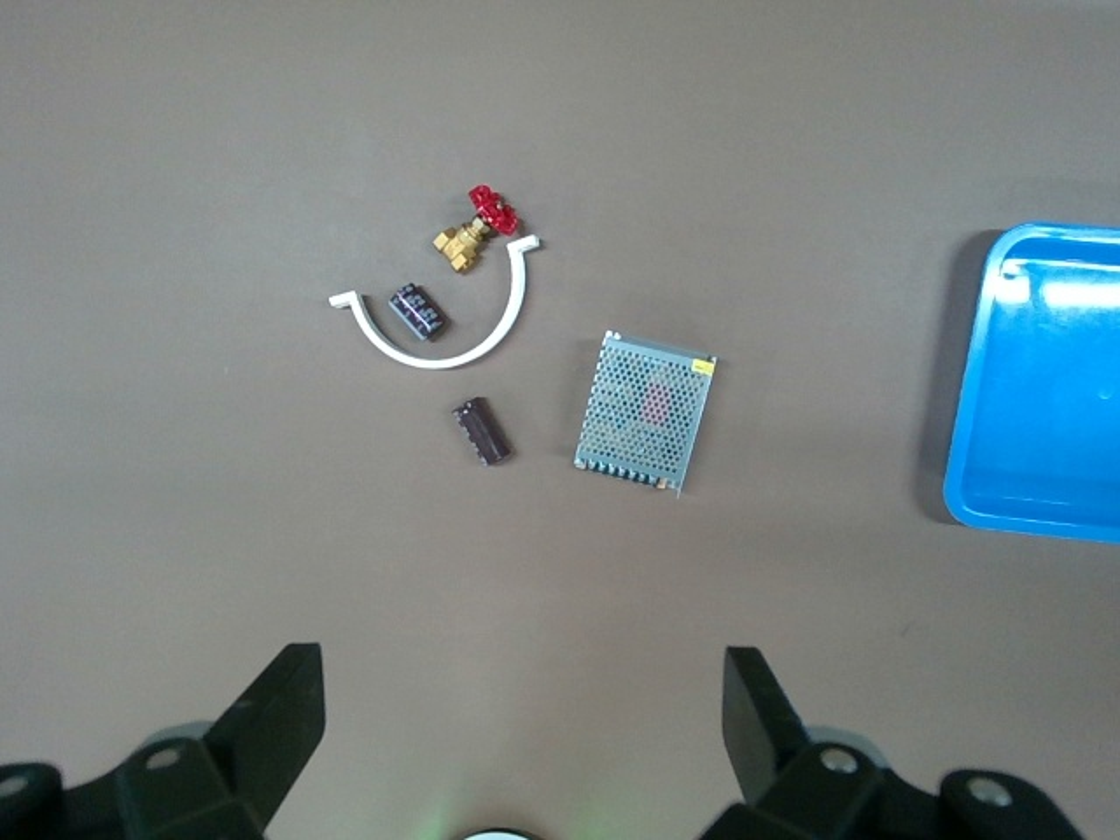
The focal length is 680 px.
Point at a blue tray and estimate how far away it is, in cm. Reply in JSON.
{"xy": [1036, 436], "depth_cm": 61.0}
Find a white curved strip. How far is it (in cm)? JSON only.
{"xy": [527, 244], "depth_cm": 60.0}
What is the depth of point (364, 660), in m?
0.69
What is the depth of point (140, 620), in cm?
70.5
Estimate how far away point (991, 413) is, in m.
0.61
